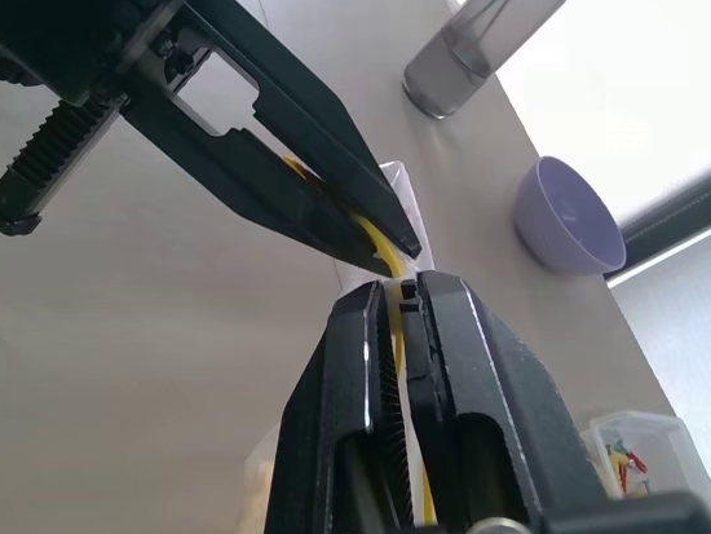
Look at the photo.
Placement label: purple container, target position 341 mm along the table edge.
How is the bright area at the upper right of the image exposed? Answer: It is overexposed
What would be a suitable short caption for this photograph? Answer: Two grippers holding a yellow strip
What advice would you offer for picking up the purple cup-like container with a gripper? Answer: Grasp it gently by its side or rim to avoid tipping or crushing it.
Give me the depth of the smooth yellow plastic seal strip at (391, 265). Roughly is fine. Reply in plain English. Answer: About 121 millimeters from the camera.
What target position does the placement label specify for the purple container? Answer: 341 mm
